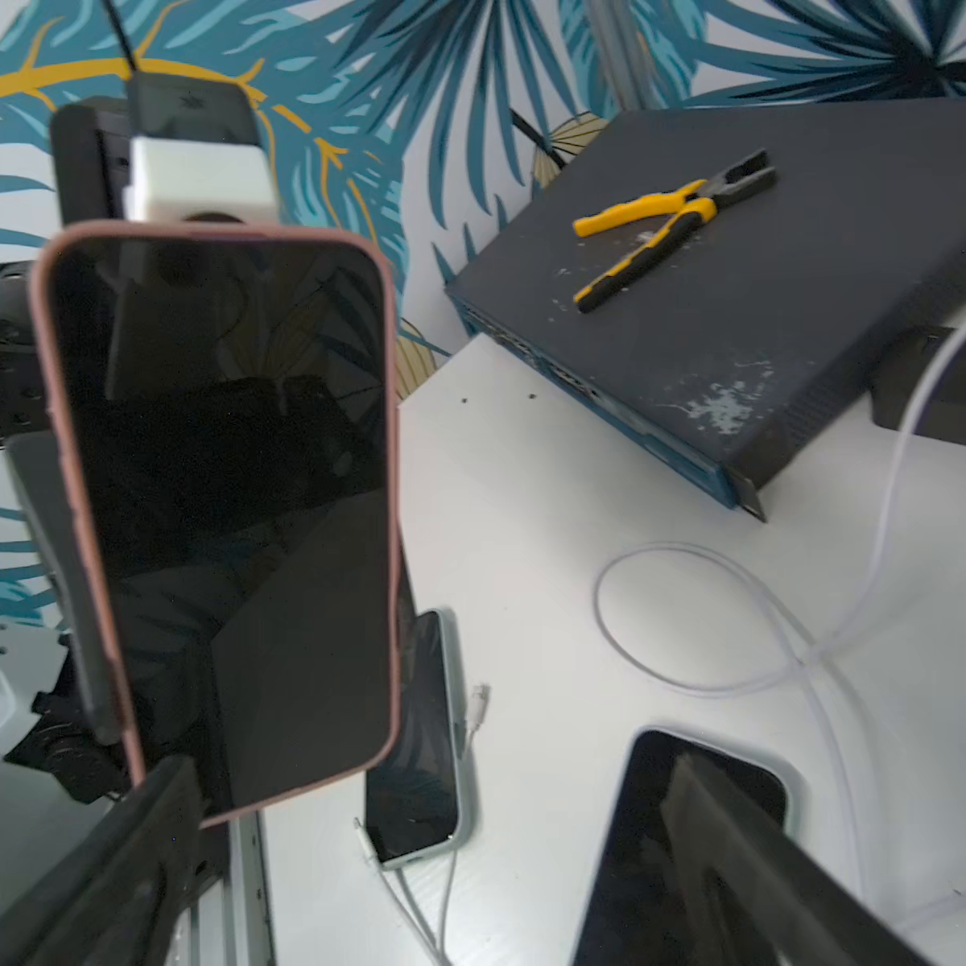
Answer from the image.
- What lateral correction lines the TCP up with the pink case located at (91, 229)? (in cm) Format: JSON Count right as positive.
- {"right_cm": -6.5}
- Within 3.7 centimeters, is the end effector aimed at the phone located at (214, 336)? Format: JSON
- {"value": false}
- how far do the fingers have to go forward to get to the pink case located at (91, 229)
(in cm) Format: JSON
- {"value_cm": 4.7}
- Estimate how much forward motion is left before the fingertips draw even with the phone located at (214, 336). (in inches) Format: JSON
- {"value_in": 2.1}
